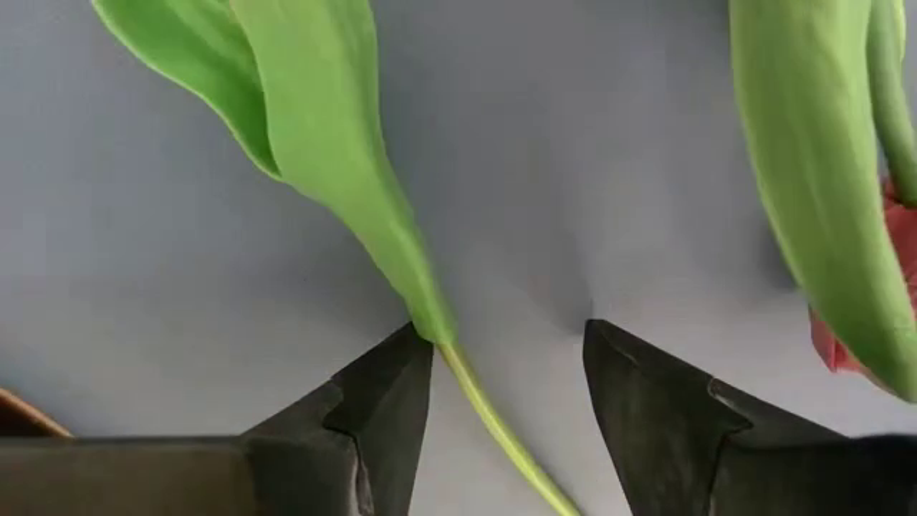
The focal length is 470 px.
The separation between the fingertips and the thin green stem located at column 487, row 416 measures 2.9 centimetres.
